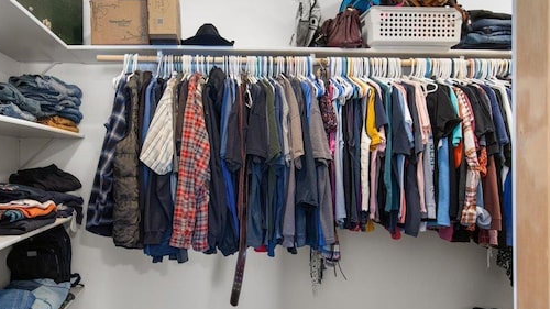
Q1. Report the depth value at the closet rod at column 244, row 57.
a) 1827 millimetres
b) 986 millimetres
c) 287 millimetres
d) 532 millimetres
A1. a) 1827 millimetres

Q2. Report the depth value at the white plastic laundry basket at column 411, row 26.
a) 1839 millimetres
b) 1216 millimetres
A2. a) 1839 millimetres

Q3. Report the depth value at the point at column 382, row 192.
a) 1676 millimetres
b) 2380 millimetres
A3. a) 1676 millimetres

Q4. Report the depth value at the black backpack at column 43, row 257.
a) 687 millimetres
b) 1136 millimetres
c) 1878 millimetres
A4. c) 1878 millimetres

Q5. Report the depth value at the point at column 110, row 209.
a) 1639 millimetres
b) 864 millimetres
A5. a) 1639 millimetres

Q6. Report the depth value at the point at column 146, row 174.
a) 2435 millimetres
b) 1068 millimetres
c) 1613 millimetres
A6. c) 1613 millimetres

